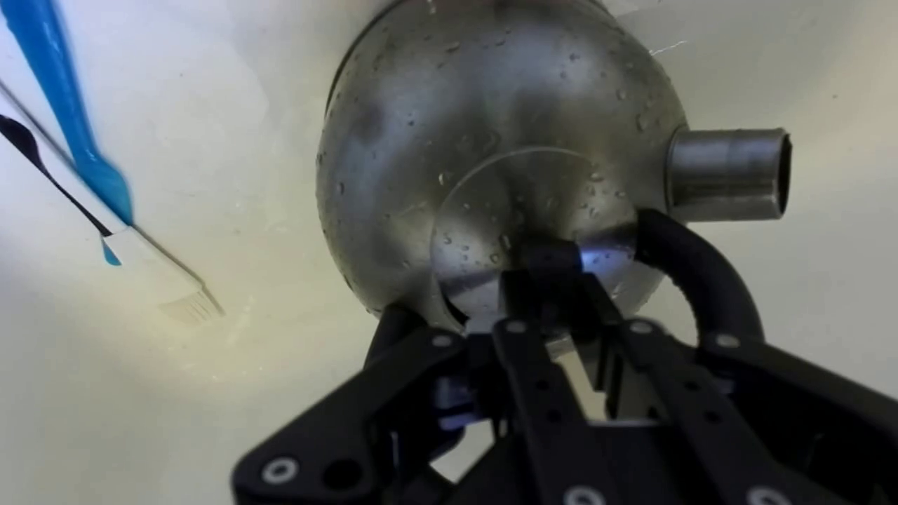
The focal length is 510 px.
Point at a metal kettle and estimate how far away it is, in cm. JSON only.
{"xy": [506, 135], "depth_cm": 16.9}
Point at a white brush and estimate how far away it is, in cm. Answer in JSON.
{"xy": [172, 290], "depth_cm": 35.3}
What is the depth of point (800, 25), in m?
0.284
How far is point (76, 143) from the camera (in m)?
0.288
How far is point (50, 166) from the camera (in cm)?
29.0
